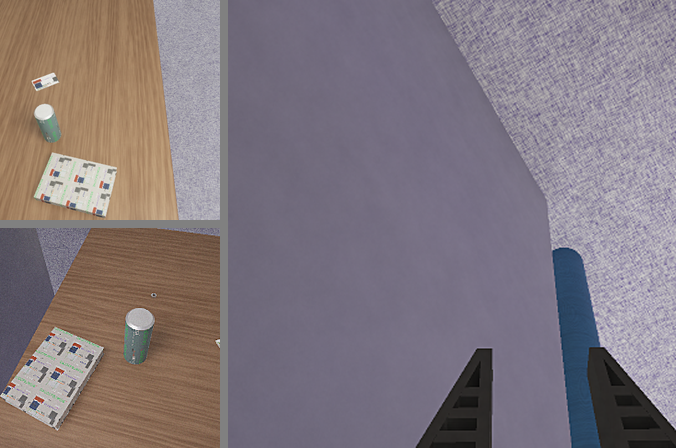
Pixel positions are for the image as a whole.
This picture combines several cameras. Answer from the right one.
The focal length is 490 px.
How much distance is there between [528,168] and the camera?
99.8 centimetres

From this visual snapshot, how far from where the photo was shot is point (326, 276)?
0.897ft

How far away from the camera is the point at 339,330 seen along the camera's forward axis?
262 mm

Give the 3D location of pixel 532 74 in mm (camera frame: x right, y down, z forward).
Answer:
(153, -284, 912)

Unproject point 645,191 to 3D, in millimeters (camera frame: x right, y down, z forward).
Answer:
(405, -69, 985)

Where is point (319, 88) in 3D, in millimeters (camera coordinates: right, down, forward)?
(-95, -99, 364)

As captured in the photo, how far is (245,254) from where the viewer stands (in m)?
0.231

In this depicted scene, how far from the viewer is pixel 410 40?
2.092 ft

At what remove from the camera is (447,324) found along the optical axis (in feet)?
1.217

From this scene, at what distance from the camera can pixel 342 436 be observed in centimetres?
23.1

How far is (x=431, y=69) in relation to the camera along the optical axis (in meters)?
0.667

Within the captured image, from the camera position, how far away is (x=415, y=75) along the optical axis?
0.588 metres
